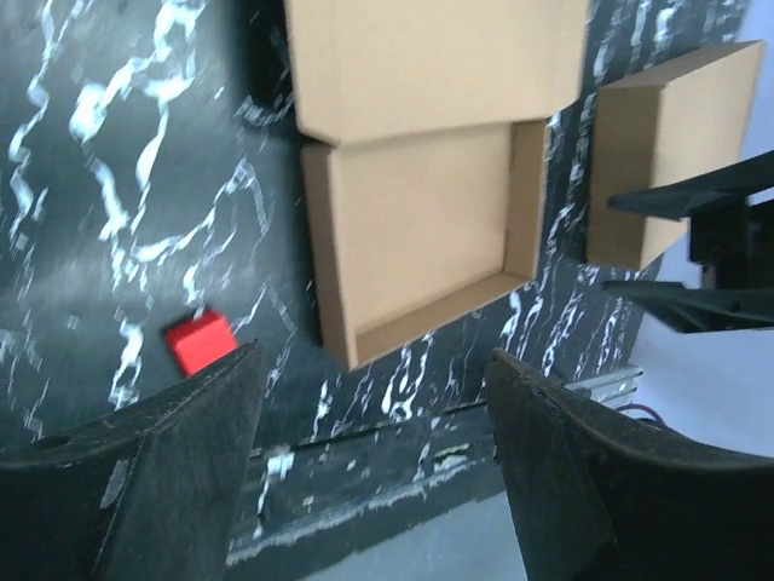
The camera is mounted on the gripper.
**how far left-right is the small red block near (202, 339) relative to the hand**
In the left-right direction, the small red block near (202, 339) is displaced from the claw by 8.9cm to the left.

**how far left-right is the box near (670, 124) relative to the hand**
In the left-right direction, the box near (670, 124) is displaced from the claw by 26.6cm to the right.

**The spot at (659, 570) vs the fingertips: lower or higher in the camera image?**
The spot at (659, 570) is lower in the camera image.

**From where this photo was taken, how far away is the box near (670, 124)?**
The box near (670, 124) sits 42.7cm from the camera.

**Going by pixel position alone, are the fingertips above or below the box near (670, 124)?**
In the frame, the fingertips are below the box near (670, 124).

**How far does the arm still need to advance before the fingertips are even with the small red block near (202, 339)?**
Along the gripper's pointing direction, the small red block near (202, 339) lies ahead of the fingertips by 5.7cm.

